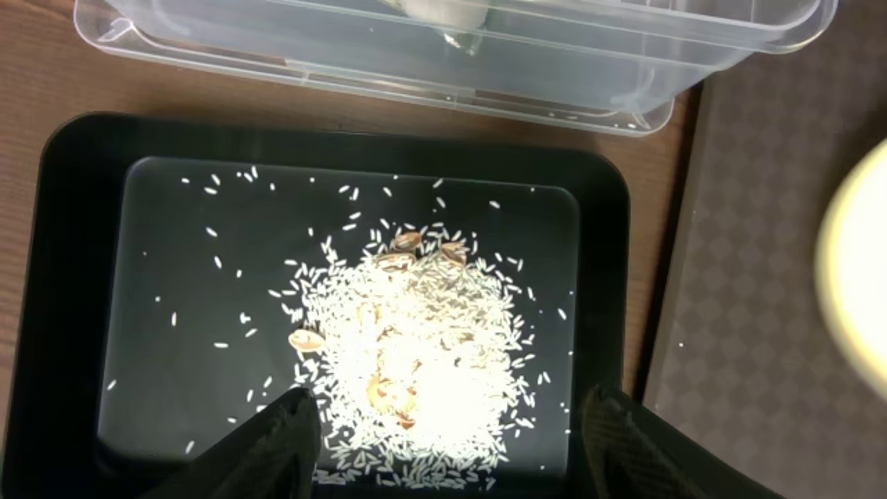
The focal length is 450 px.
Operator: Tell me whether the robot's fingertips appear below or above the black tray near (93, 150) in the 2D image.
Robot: Below.
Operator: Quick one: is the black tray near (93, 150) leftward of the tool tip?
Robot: Yes.
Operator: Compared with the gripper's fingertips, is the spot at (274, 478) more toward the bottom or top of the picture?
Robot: Bottom.
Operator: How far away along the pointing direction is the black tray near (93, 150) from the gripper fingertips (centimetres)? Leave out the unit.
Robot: 14.3
